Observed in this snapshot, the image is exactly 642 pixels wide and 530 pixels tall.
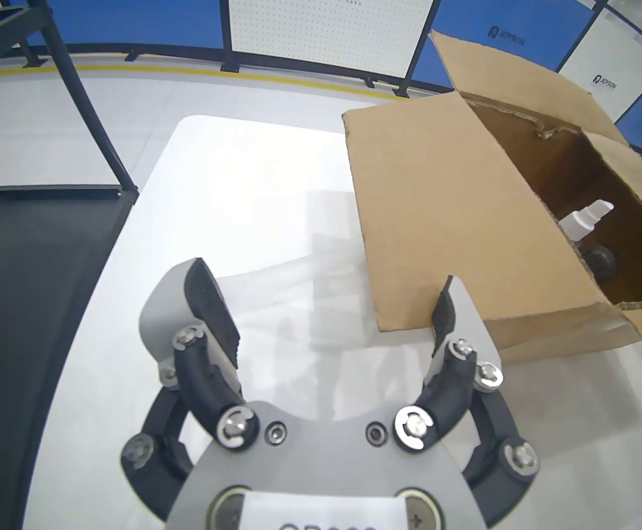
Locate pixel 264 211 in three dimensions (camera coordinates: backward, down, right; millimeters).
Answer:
(-314, -71, -81)

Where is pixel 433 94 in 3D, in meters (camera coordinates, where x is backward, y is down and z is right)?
(-2.127, -1.574, 0.976)

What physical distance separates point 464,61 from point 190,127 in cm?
40.2

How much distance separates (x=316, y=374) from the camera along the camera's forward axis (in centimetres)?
22.0

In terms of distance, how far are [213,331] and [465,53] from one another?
0.393 metres

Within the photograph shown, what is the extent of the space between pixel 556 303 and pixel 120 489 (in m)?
0.300

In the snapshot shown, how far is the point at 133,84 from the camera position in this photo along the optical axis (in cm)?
152.6

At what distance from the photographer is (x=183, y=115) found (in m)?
1.422

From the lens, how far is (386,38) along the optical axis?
1.755 metres

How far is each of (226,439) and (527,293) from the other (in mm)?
147

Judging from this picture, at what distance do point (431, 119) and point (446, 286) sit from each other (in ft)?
0.563

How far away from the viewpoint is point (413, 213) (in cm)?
15.6

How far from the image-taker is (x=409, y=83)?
2031 mm

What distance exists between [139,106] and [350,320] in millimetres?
1956

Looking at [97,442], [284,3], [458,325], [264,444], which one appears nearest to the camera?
[264,444]

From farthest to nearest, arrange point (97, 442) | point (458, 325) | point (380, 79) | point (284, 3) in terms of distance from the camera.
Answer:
point (380, 79) > point (284, 3) > point (97, 442) > point (458, 325)

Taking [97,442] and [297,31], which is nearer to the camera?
[97,442]

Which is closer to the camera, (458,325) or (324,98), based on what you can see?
(458,325)

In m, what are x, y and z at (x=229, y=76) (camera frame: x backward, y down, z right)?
(-1.785, -1.469, -0.758)

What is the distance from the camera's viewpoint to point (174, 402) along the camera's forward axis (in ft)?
0.252

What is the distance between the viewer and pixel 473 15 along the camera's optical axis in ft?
5.300

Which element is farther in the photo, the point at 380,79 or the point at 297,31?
the point at 380,79

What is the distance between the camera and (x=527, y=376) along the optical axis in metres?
0.252
